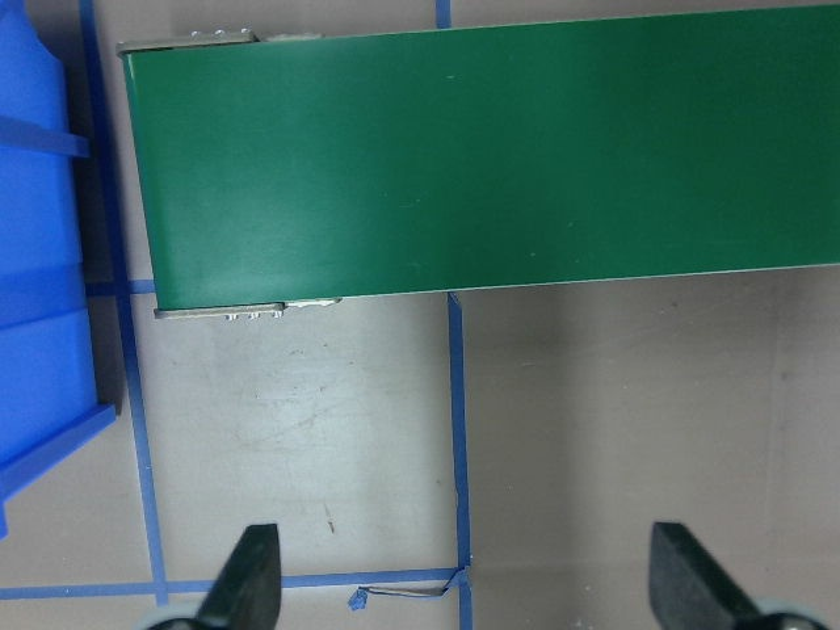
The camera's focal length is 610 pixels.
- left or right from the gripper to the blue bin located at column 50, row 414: Left.
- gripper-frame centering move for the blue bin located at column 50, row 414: Left by 9.7 inches / down by 1.1 inches.
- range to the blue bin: 15.0 inches.
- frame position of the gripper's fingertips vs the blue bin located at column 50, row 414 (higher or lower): Lower.
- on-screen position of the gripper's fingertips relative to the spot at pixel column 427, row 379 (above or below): Below.
